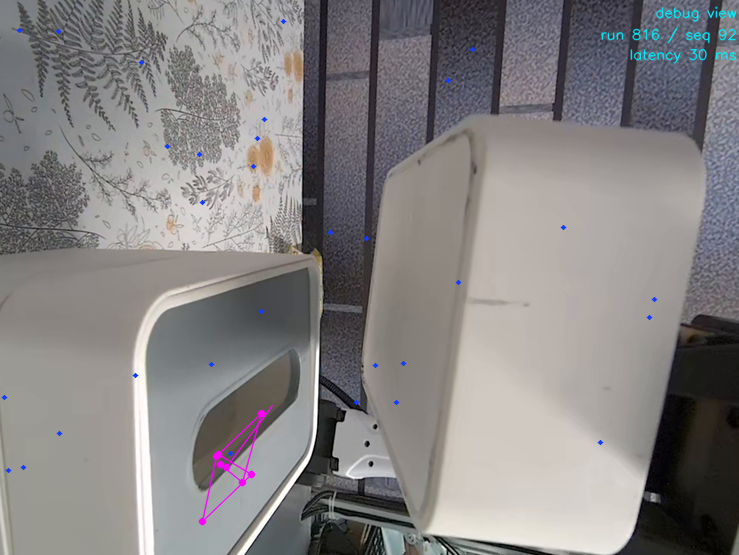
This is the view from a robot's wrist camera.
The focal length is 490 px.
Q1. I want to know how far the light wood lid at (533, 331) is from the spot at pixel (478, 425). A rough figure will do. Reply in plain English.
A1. Straight-line distance, the light wood lid at (533, 331) to the spot at pixel (478, 425): 0.03m.

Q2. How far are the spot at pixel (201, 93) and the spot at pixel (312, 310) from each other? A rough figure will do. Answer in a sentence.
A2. The vector from the spot at pixel (201, 93) to the spot at pixel (312, 310) has a length of 0.30m.

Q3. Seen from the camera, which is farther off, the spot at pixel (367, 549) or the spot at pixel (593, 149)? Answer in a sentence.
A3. Comparing how far the spot at pixel (367, 549) and the spot at pixel (593, 149) are from the camera, the farther is the spot at pixel (367, 549).

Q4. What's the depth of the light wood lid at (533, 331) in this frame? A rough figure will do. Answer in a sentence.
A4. From the viewpoint of this photo, the light wood lid at (533, 331) is 0.14m away.

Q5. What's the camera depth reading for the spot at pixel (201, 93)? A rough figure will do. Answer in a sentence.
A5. In this image, the depth of the spot at pixel (201, 93) is roughly 0.48m.

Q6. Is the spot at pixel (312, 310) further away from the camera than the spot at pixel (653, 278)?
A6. Yes.

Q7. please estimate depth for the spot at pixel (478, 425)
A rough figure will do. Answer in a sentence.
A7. The z-distance from the camera to the spot at pixel (478, 425) is 0.14m.

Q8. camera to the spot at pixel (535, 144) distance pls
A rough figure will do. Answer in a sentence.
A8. The distance from the camera to the spot at pixel (535, 144) is 0.14m.

